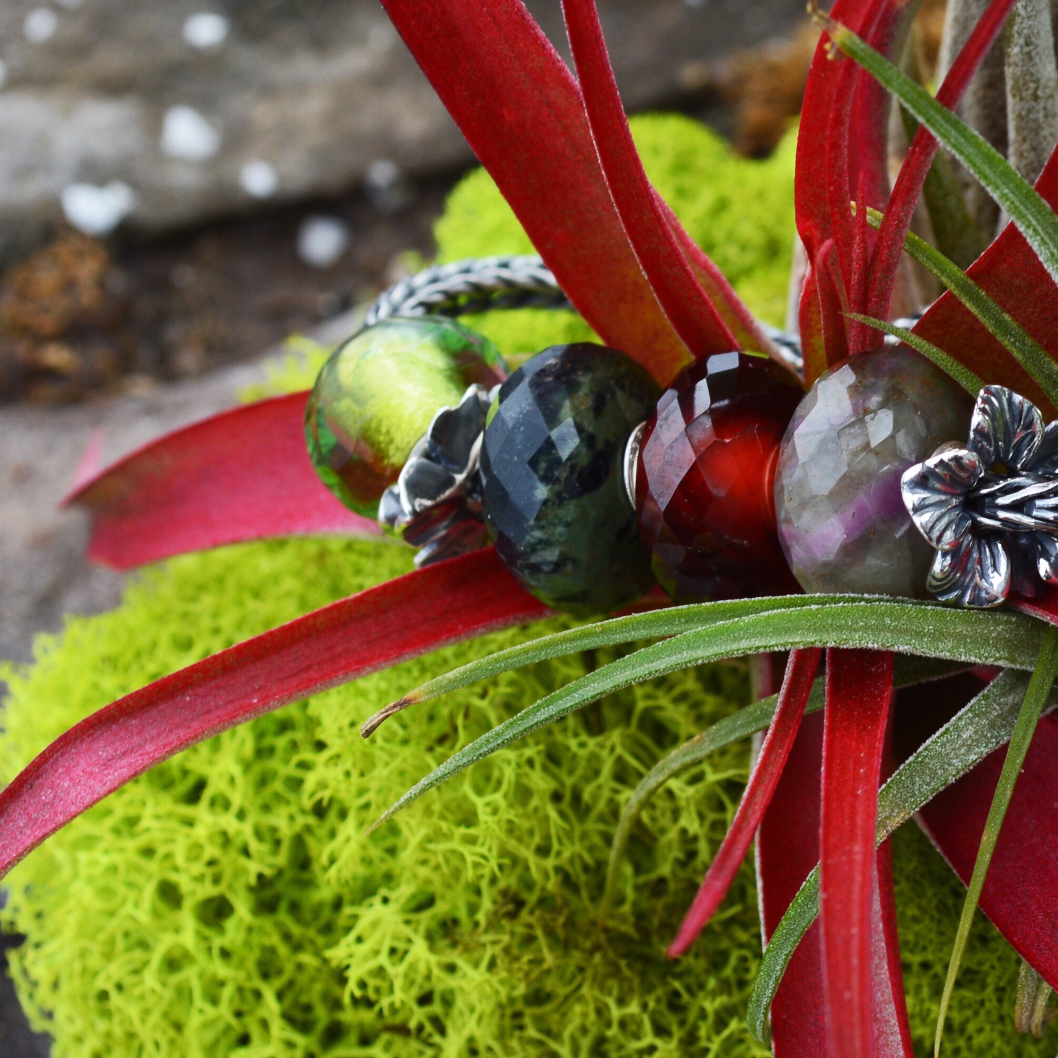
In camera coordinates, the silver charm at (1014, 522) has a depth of 3.5 inches.
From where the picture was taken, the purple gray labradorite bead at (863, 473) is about 3.6 inches away.
